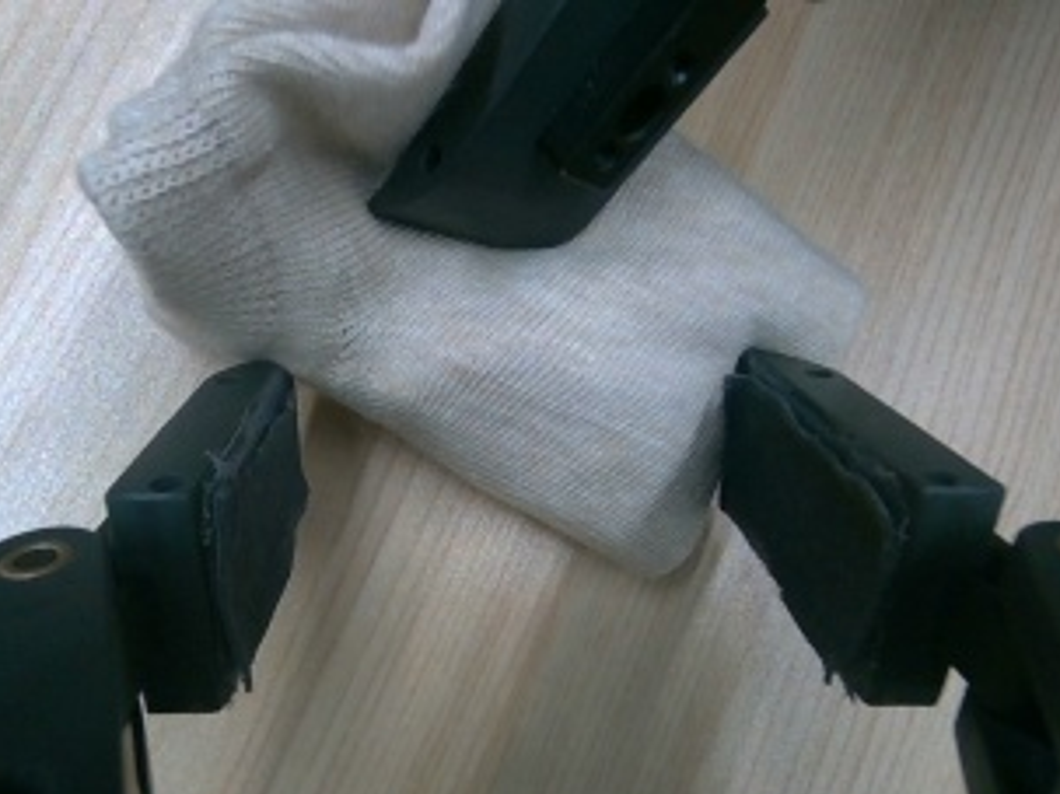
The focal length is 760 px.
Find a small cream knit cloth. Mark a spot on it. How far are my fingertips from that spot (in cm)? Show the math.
Where the fingertips would meet: pixel (492, 387), depth ≈ 10.8 cm
Small cream knit cloth: pixel (540, 369), depth ≈ 8.8 cm
Ahead = object depth - fingertip depth = 8.8 - 10.8 = -2.0 cm
Right of the fingertips ≈ 0.5 cm
Down from the fingertips ≈ -0.1 cm
Straight-line distance = sqrt(ahead^2 + right^2 + down^2) = sqrt((-2.0)^2 + 0.5^2 + (-0.1)^2) = 2.1 cm
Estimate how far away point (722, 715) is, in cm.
10.6
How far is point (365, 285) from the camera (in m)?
0.086
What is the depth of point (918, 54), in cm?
12.2
